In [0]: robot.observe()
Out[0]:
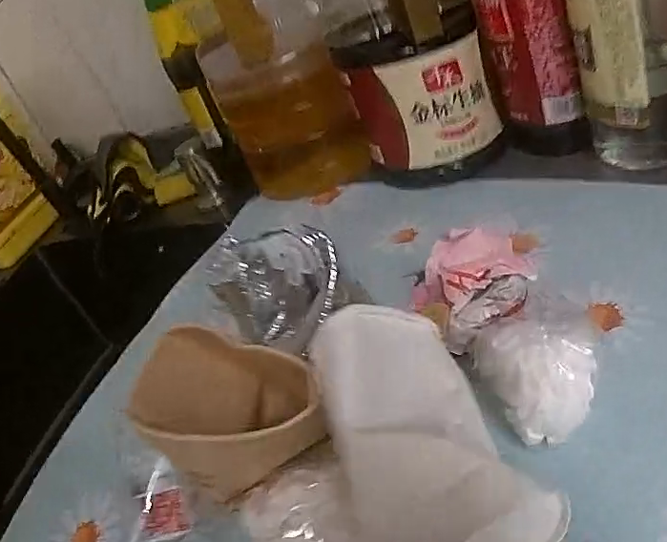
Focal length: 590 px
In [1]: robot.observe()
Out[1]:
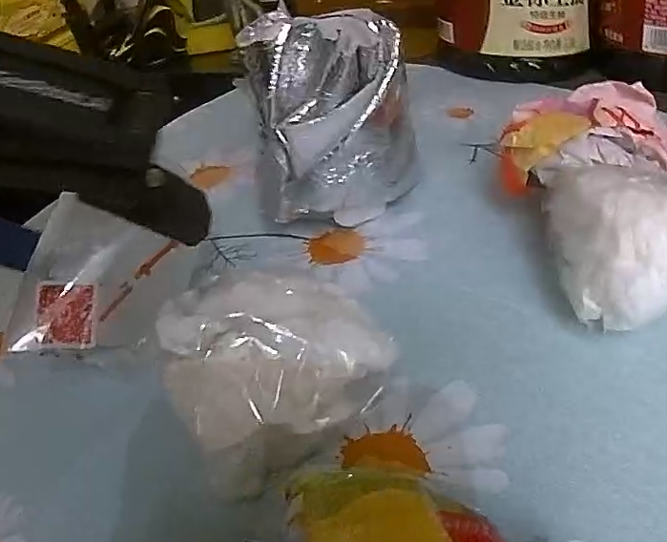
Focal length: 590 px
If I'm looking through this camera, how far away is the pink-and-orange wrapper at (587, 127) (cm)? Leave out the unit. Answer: 17.8
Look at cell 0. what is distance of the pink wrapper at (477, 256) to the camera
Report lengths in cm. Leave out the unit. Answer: 24.8
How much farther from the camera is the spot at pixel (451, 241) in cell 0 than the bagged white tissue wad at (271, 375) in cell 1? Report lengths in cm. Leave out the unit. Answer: 12.9
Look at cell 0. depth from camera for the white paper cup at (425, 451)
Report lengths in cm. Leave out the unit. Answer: 15.7
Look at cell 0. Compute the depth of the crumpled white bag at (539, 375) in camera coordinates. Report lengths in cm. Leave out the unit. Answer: 19.7
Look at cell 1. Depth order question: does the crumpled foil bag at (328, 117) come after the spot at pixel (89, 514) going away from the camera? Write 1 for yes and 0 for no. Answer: 1
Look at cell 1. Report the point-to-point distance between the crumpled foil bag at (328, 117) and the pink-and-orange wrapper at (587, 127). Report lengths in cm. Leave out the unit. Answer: 8.4
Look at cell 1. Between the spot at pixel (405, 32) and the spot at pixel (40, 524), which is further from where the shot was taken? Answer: spot at pixel (405, 32)
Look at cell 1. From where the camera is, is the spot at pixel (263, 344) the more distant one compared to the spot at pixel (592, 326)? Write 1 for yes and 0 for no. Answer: 0
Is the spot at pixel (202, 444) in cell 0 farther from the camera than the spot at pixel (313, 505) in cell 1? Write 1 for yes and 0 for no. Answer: 1
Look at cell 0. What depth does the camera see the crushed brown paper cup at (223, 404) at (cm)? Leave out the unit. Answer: 21.4
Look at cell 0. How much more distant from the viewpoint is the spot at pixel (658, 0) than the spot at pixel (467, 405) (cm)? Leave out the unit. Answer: 10.3
